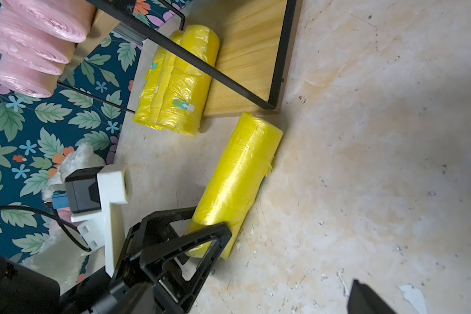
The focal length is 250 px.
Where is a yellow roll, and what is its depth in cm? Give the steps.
Pixel: (245, 163)
Edges: (213, 174), (256, 195)
Apparent size = sqrt((256 - 213)^2 + (195 - 174)^2) = 48 px
Real size: about 4.6 cm
Depth = focal length * real size / apparent size = 250 * 4.6 / 48 = 24.0 cm
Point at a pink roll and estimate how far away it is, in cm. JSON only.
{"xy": [29, 82], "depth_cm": 26.6}
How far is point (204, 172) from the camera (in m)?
0.346
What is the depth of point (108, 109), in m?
0.689
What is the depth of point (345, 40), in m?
0.239
